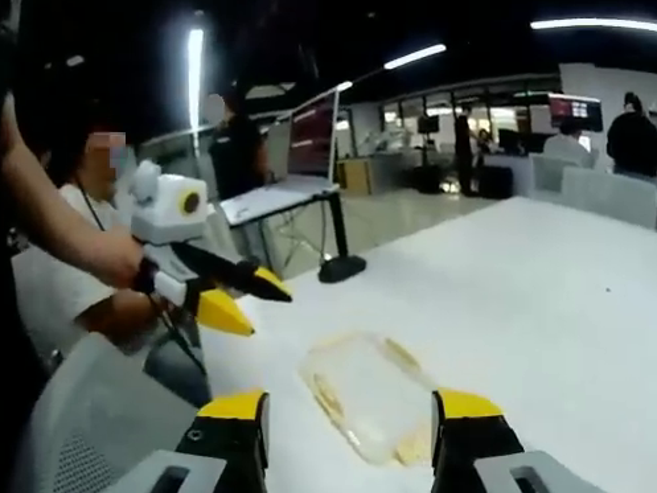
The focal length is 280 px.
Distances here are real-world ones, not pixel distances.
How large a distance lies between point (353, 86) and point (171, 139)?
3.663 metres

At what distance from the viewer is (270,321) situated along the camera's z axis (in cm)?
43.7

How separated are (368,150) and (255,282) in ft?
17.628

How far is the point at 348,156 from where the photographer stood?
17.463 feet

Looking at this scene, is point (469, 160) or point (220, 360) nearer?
point (220, 360)

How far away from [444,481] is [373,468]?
17.9 centimetres

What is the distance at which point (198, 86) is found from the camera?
3.529 m

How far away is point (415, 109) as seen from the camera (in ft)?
15.345

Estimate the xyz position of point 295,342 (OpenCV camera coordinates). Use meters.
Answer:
(-0.047, 0.134, 0.374)

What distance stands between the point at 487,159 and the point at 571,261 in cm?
396.2

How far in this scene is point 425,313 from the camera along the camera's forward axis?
1.270 feet

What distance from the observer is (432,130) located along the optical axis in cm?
428.0

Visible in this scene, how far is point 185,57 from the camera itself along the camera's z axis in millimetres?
2768

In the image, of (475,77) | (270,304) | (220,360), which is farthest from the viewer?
(475,77)

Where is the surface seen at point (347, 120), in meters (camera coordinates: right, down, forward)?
(0.338, -2.491, 5.151)

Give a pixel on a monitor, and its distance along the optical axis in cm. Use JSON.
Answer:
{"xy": [313, 134], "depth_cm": 70.3}

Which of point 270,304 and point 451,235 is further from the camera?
point 451,235

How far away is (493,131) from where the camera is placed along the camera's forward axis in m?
3.881

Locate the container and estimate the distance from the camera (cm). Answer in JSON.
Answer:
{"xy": [366, 394], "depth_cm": 26.8}
